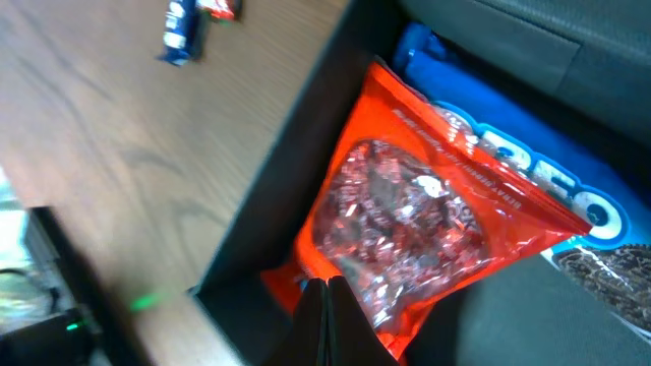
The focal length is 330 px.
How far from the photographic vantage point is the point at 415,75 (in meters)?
0.158

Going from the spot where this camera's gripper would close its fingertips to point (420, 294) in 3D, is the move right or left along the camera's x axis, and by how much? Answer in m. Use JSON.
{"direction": "right", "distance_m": 0.047}

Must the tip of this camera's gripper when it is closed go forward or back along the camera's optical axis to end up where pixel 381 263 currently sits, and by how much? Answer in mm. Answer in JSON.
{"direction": "forward", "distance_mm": 71}

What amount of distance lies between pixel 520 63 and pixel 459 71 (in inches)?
1.12

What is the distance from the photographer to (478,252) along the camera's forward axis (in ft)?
0.469

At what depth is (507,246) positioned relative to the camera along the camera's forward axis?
0.447 feet

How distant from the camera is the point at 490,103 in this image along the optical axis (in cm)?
14.0

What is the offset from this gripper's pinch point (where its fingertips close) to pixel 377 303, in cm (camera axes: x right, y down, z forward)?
(2.8, 2.7, 7.1)

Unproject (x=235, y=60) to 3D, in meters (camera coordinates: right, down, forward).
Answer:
(-0.070, -0.097, 0.264)

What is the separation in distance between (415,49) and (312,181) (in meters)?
0.086

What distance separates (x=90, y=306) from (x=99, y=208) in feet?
0.357

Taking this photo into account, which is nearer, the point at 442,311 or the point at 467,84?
the point at 467,84

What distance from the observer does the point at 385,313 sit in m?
0.164

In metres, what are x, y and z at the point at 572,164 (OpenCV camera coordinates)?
(0.094, -0.006, 0.123)

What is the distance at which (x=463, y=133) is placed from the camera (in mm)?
142

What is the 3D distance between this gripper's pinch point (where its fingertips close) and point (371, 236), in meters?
0.079

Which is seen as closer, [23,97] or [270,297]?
[270,297]

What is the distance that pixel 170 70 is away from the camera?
30.8 cm

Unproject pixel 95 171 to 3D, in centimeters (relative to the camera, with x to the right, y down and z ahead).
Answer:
(-26.8, -1.2, 38.6)

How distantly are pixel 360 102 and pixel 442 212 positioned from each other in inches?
2.65

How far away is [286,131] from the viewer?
0.145m

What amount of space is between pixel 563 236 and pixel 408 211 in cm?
6.1

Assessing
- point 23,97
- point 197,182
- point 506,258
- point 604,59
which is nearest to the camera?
point 604,59

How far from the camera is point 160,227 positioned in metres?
0.321

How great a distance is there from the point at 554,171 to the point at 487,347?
0.104m

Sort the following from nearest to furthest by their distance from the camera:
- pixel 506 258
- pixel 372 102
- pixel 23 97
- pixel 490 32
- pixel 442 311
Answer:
pixel 490 32
pixel 506 258
pixel 372 102
pixel 442 311
pixel 23 97
